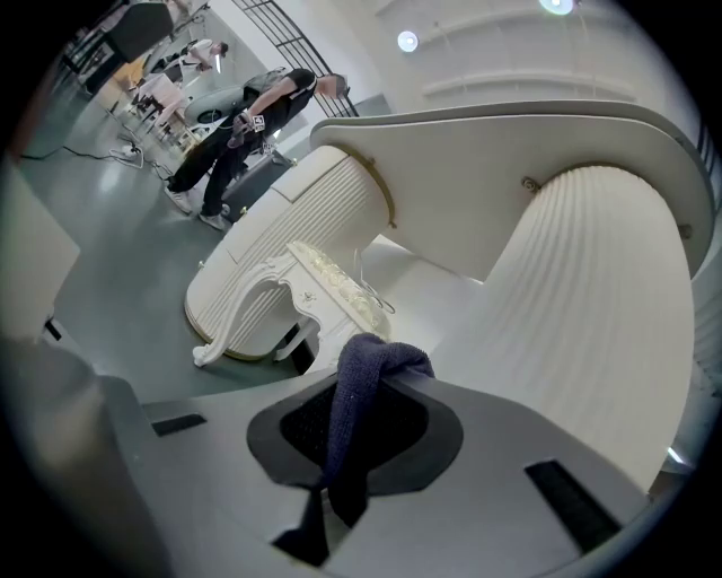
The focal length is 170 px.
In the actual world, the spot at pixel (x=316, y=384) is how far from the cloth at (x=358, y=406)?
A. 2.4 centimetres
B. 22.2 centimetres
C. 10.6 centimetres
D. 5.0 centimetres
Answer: A
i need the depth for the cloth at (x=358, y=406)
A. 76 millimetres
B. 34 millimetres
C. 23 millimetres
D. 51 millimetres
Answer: A
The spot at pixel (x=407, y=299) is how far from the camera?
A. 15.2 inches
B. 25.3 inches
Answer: B
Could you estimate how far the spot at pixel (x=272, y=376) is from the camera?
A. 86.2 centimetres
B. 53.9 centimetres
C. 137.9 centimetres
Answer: B
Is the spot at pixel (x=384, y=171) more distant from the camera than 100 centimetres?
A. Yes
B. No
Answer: B
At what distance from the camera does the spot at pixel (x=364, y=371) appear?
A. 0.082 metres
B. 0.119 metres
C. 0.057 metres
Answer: A
